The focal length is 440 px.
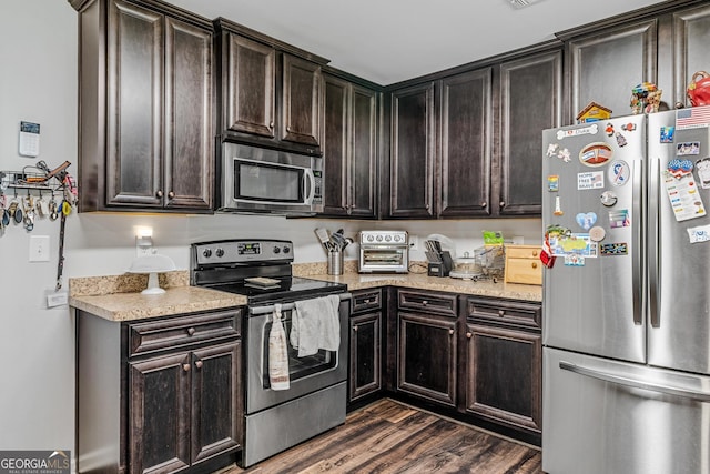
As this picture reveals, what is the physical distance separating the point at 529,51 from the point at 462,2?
792 mm

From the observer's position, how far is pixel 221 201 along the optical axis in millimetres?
2533

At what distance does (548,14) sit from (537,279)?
5.06ft

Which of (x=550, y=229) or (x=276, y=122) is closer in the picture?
(x=550, y=229)

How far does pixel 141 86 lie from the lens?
225 centimetres

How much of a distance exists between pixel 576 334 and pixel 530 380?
1.70 feet

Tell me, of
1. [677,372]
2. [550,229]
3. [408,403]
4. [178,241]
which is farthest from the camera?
[408,403]

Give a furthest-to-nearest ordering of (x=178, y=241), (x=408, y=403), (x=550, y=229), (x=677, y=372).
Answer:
(x=408, y=403) > (x=178, y=241) > (x=550, y=229) > (x=677, y=372)

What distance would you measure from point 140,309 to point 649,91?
2.66m

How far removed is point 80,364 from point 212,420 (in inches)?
29.7

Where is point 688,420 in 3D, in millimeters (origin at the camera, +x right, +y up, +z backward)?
(1406, -772, -1868)

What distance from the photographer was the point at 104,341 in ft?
6.81

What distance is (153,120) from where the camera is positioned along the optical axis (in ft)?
7.54

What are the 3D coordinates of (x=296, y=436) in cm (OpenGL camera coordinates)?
(-34, -116, -257)

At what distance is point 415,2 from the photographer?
7.61ft

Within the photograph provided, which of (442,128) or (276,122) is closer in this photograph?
(276,122)

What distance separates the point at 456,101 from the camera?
3250 mm

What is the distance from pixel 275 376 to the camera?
7.82ft

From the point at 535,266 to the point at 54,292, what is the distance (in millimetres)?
2744

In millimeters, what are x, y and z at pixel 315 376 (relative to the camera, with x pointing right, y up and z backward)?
(-238, -845, -2678)

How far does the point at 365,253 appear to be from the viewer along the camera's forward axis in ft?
11.8

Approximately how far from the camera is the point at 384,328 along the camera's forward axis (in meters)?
3.21

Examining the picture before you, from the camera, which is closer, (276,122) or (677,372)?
(677,372)
